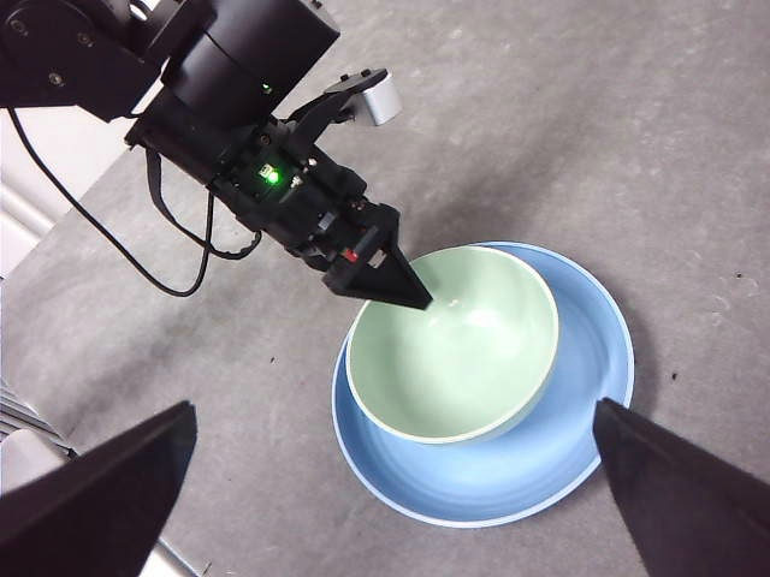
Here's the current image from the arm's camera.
How far to the left or right of where the gripper is pointing is the blue plate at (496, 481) (cm)?
My estimate is 6.0 cm to the right.
Is the green bowl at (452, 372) still farther away than 50 cm along the line the tool tip is pointing?
no
Give the up/down error between the gripper's forward axis and the blue plate, measured in the wrist camera view. I need it in cm.
Offset is 15.4 cm down.
